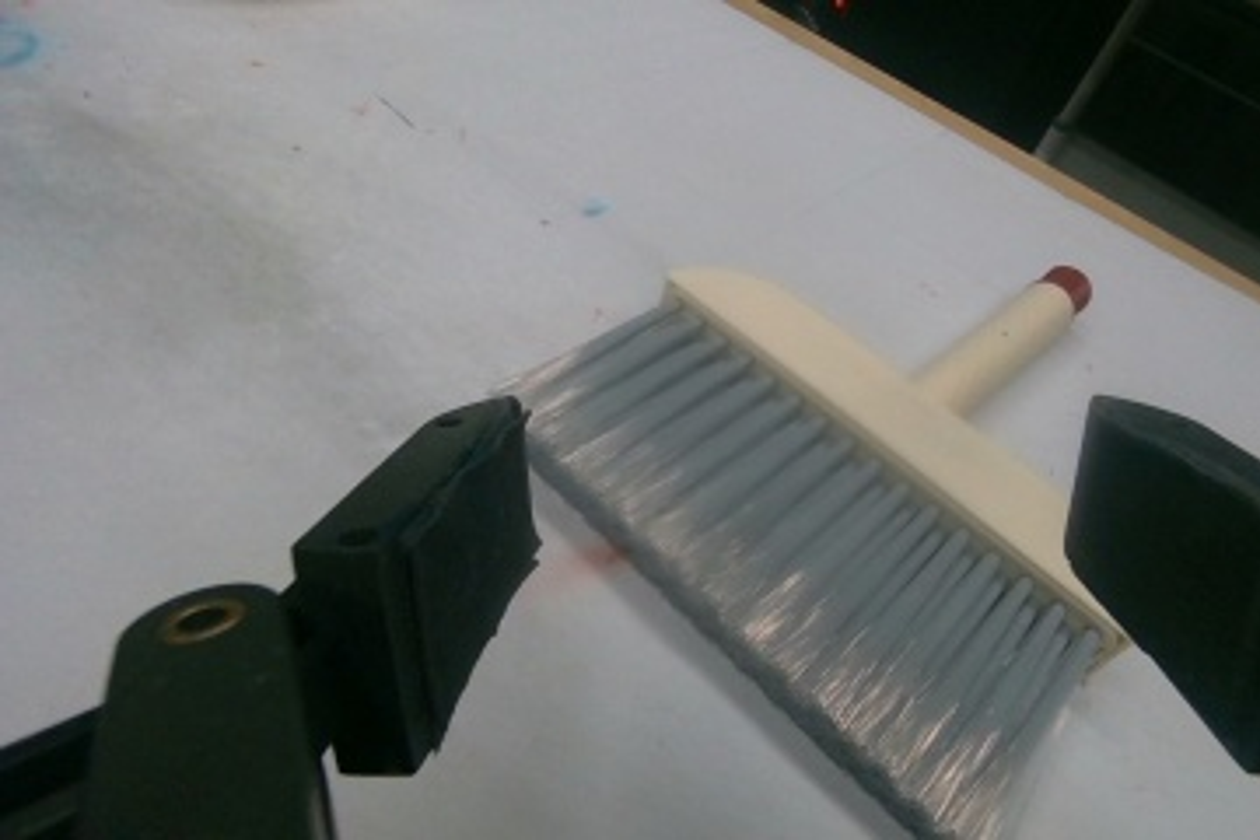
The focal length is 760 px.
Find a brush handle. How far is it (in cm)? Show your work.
Location: (967, 376)
Edge pixels: (992, 320), (1028, 363)
Size in the image = √((1028 − 992)² + (363 − 320)²) = 56 px
Physical size ≈ 2.0 cm
Depth = focal length × physical size / size in the image = 760 × 2.0 / 56 = 27.1 cm
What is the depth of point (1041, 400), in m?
0.285
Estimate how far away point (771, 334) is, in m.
0.223
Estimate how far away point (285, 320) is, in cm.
20.3
